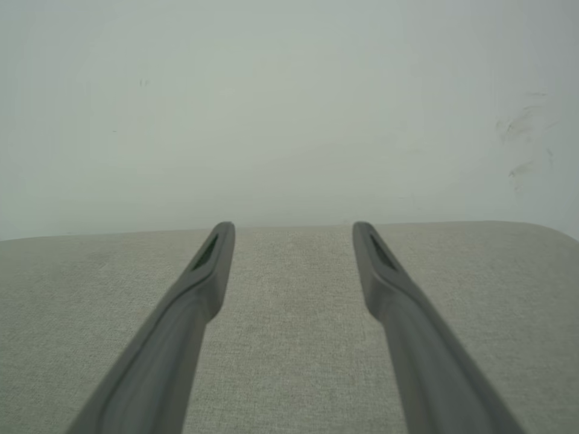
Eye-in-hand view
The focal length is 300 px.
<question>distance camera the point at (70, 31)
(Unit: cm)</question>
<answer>About 57.1 cm</answer>
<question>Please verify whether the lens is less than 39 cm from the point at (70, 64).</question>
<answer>No</answer>
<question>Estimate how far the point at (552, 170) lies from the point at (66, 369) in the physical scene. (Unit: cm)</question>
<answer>About 82.8 cm</answer>
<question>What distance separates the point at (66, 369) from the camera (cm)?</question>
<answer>About 25.8 cm</answer>
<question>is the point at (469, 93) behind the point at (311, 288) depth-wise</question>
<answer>Yes</answer>
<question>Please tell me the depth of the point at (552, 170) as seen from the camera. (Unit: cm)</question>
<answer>About 57.2 cm</answer>
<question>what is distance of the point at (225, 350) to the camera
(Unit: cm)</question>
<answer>About 26.1 cm</answer>
